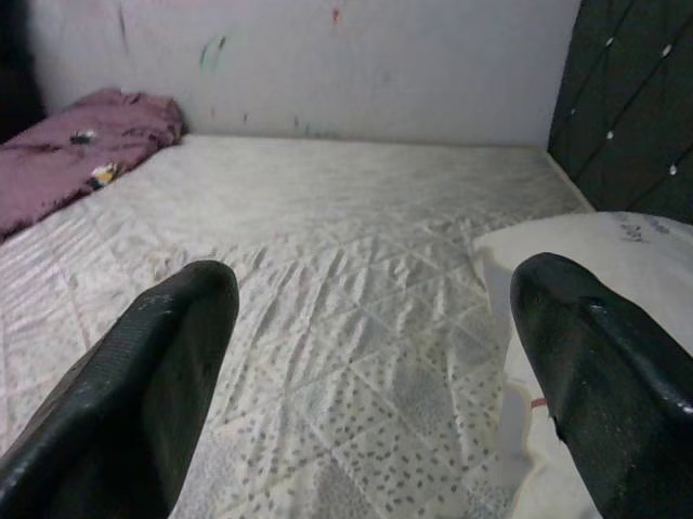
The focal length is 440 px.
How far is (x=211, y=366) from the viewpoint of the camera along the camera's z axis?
90 mm

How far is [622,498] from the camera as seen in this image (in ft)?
0.220

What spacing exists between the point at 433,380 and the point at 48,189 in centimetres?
103.7

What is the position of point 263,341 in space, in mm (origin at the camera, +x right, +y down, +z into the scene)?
(-122, 117, 628)

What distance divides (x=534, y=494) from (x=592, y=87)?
1016 mm

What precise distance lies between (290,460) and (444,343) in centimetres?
27.1

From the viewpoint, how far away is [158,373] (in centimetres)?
6.4

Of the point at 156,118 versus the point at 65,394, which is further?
the point at 156,118

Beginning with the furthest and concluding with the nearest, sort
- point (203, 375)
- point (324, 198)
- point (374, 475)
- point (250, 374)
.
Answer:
point (324, 198)
point (250, 374)
point (374, 475)
point (203, 375)

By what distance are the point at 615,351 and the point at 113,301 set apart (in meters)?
0.779

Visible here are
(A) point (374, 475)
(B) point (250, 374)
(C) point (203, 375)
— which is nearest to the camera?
(C) point (203, 375)

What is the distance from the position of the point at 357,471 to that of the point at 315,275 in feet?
1.236

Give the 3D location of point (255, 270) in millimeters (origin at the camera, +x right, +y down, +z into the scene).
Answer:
(-168, 20, 785)

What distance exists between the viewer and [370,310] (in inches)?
27.13

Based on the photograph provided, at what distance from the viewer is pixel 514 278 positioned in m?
0.102

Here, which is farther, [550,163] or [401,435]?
[550,163]

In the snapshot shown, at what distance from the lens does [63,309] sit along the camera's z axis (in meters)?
0.698

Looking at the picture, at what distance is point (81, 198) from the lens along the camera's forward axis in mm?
1072

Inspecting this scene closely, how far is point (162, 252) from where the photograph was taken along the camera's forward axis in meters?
0.847

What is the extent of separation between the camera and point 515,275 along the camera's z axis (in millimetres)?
102

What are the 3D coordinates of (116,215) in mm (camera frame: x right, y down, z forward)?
(-526, -99, 992)

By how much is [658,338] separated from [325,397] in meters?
0.507

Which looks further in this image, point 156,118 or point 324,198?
point 156,118
